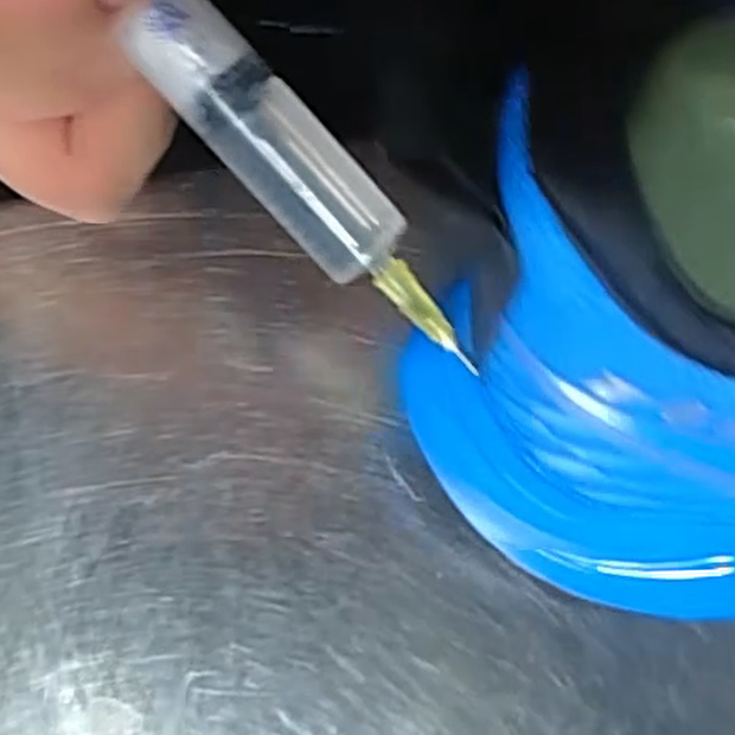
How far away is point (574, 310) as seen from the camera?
0.433 feet

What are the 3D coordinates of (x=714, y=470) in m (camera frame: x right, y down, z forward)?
(0.055, 0.016, 0.149)

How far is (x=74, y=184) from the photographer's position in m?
0.18

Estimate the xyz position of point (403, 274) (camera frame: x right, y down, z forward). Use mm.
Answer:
(7, -17, 166)

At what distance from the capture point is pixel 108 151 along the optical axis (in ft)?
0.60

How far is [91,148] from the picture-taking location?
0.599 ft

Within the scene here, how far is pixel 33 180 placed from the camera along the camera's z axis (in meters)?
0.19

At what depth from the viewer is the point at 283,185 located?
159mm

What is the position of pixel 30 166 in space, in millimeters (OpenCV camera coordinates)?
(-67, -40, 184)

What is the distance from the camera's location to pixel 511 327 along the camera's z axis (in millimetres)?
148

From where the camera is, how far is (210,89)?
0.15 m

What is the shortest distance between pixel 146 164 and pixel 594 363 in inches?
4.08

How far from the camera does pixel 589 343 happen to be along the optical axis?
13.6cm
